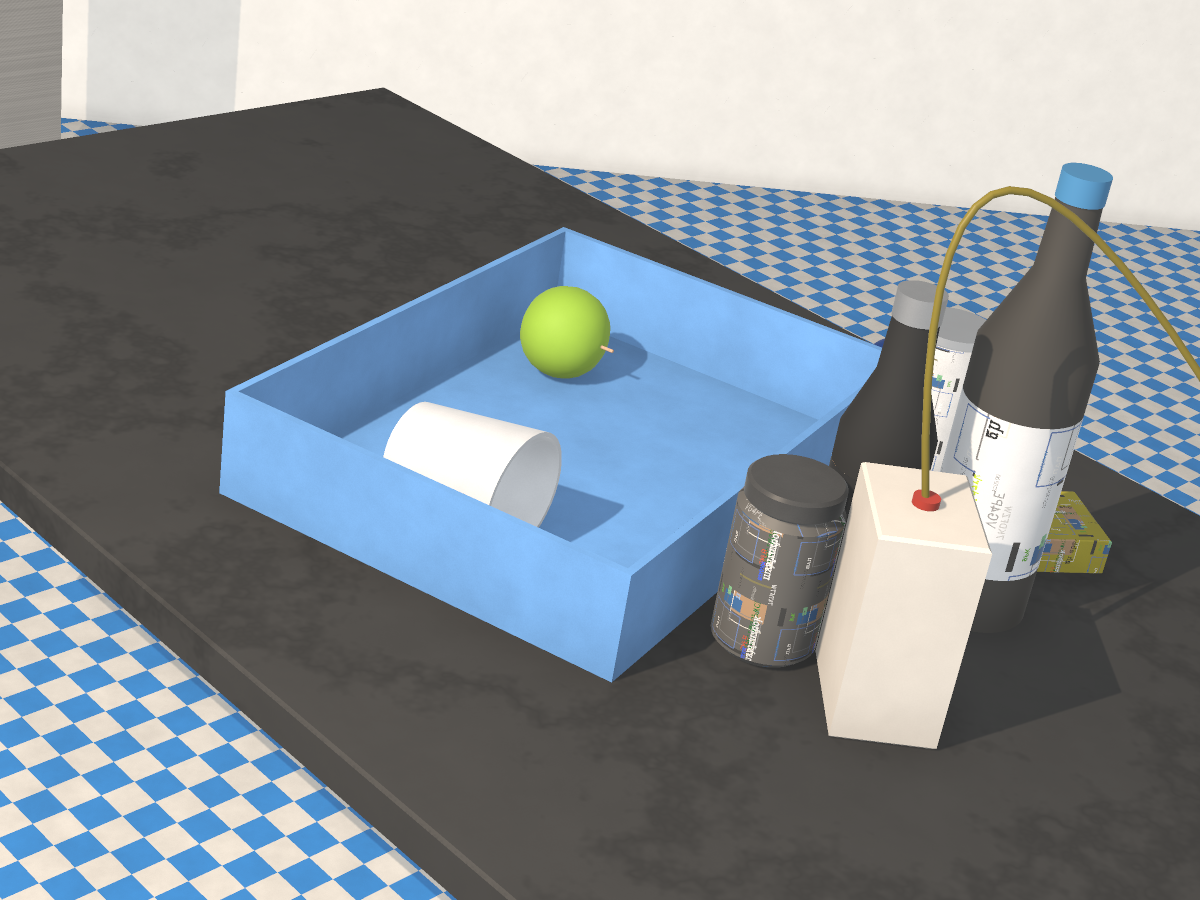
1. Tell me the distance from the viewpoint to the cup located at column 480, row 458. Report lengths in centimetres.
121.0cm
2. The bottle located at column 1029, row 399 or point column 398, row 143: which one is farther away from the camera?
point column 398, row 143
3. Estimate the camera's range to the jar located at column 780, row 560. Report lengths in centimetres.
115.1cm
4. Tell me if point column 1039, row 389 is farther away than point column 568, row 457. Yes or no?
no
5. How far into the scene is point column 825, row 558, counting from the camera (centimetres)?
115.9cm
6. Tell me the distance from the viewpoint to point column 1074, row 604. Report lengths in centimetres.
131.2cm
